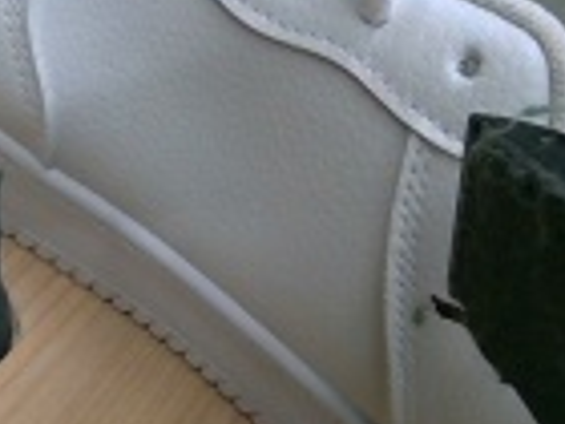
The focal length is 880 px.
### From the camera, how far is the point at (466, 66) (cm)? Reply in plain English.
About 13.6cm from the camera.

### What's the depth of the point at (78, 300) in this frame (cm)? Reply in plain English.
Approximately 19.0cm.

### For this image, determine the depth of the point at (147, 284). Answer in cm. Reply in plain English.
About 17.7cm.

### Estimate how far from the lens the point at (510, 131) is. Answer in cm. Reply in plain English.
Roughly 10.0cm.

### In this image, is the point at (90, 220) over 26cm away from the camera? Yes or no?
No

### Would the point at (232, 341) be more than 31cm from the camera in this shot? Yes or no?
No

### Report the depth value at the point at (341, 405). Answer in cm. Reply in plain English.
Somewhere near 17.2cm.

